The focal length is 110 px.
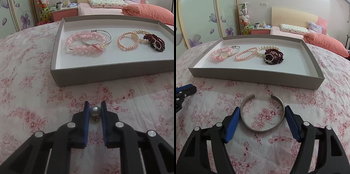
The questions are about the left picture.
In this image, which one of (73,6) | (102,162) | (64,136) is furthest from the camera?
(73,6)

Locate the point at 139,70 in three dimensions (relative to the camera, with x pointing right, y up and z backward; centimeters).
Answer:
(7.6, 2.4, -13.8)

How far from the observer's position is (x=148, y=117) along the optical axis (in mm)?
116

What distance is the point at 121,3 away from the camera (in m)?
1.295

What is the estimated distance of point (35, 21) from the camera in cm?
165.4

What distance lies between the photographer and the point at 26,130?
11.4cm

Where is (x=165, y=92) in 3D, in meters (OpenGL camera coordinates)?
(0.123, -0.012, -0.133)

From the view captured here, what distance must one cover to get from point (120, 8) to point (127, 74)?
1830 millimetres

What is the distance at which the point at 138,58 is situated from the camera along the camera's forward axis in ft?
0.585

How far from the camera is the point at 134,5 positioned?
91.2 centimetres

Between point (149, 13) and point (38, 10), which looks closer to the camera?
point (149, 13)

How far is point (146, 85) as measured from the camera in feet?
0.473

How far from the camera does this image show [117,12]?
1.183m

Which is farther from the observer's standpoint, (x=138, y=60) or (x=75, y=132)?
(x=138, y=60)

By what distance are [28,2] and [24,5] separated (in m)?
0.198

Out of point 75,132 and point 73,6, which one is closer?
point 75,132

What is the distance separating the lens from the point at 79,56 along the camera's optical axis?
0.610 feet

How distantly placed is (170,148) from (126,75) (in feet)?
0.389

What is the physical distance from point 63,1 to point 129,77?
217.3 cm

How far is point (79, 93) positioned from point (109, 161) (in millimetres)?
95

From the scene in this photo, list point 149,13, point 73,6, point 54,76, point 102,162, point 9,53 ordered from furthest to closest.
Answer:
point 73,6
point 149,13
point 9,53
point 54,76
point 102,162

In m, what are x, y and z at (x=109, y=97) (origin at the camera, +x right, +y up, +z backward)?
(0.029, -0.015, -0.137)

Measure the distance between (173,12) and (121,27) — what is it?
265.8 centimetres
